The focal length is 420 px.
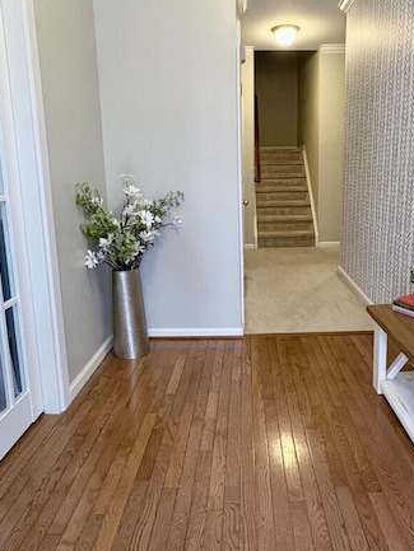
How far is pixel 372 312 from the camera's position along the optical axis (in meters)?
2.10

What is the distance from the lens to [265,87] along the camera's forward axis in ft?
26.5

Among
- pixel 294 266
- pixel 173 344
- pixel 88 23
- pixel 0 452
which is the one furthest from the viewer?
pixel 294 266

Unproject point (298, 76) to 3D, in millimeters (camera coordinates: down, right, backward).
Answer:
(-3923, 1824, -7852)

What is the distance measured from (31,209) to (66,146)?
44cm

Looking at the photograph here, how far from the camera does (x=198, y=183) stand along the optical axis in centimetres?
272

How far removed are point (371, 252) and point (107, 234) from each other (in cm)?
214

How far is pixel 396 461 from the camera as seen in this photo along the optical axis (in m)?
1.70

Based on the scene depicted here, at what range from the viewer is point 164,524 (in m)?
1.51

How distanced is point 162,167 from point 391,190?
1.62 metres

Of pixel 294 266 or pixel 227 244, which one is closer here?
pixel 227 244

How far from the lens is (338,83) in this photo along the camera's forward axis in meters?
5.36

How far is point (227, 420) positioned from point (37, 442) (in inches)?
33.3

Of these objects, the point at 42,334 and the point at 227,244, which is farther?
the point at 227,244

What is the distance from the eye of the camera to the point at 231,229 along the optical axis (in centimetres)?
278

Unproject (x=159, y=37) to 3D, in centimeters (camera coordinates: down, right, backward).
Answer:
(-147, -28, -252)

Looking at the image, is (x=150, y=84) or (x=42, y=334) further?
(x=150, y=84)

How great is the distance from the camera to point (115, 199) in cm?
280

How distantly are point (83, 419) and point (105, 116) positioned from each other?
1776mm

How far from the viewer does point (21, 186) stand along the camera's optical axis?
1.95m

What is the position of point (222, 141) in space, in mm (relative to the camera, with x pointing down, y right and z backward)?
(-863, 110, -2626)

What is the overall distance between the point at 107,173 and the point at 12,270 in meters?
1.06

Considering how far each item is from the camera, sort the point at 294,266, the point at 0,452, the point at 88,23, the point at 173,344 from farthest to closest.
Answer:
the point at 294,266, the point at 173,344, the point at 88,23, the point at 0,452
